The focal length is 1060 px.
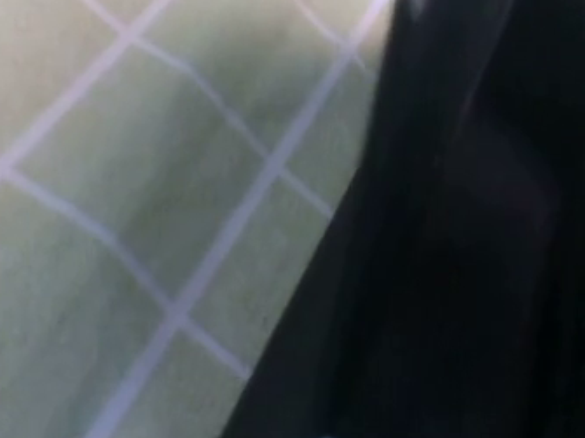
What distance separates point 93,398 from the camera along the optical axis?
6.49 inches

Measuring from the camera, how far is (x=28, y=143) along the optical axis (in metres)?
0.182

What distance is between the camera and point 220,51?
0.225m

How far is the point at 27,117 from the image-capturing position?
0.606 ft

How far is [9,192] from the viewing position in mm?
175

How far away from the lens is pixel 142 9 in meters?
0.217

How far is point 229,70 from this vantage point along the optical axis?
0.223m

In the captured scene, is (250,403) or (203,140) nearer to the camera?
(250,403)

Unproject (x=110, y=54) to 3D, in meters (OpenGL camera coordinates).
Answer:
(-0.035, 0.032, -0.205)

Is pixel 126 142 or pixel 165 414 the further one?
pixel 126 142

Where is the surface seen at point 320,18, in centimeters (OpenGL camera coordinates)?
(0.7, 4.8, -25.2)

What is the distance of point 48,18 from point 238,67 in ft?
0.143

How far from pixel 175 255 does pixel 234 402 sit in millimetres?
28

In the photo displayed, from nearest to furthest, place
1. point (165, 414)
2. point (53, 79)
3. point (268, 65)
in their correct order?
1. point (165, 414)
2. point (53, 79)
3. point (268, 65)

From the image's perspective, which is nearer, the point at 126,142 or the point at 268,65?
the point at 126,142

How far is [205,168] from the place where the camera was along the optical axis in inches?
8.06

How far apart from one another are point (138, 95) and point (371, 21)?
8.2cm

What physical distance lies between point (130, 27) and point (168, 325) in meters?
0.066

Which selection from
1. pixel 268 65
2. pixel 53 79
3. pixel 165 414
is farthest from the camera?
pixel 268 65

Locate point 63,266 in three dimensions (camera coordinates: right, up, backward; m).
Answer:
(-0.038, -0.008, -0.174)

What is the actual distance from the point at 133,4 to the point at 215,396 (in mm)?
85

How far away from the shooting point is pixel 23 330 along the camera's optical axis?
0.535 feet
